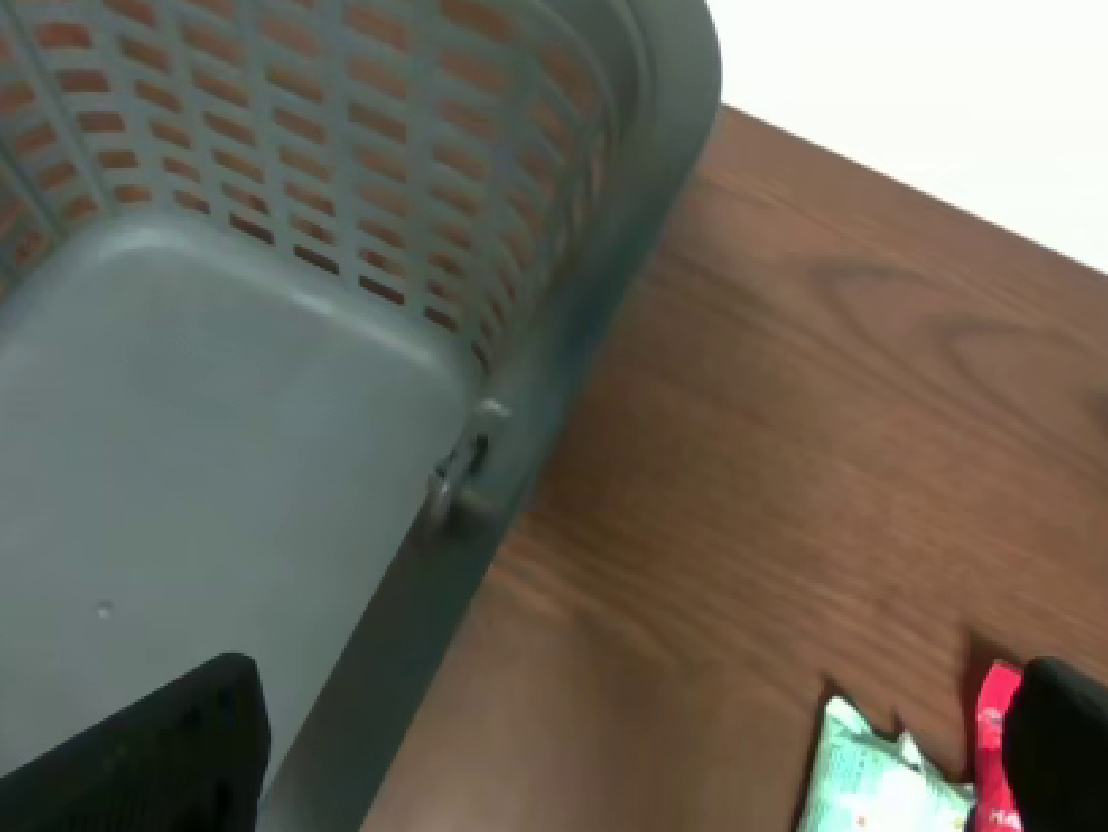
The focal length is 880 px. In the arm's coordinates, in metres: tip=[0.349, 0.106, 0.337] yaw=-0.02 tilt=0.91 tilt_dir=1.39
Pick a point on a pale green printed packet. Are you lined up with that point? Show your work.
Pale green printed packet: at (884, 811)
Where the gripper would land if it went straight down: (470, 775)
Offset right in the image ≈ 0.189 m
Offset up in the image ≈ -0.012 m
Image right, in the arm's axes = (cos(yaw), sin(yaw)) = (cos(-0.02), sin(-0.02)) = (1.000, -0.020)
Image up, in the arm's axes = (-sin(yaw), cos(yaw)) = (0.020, 1.000)
Move = offset right × image right + offset up × image up = 0.189 × (1.000, -0.020) + (-0.012) × (0.020, 1.000) = (0.189, -0.016) m
New position = tip + move = (0.349, 0.106) + (0.189, -0.016) = (0.538, 0.090) m
Length of the move = √(0.189² + (-0.016)²) = 0.190 m
Lined up (within 0.02 m)? 0.190 ≥ 0.02, so no
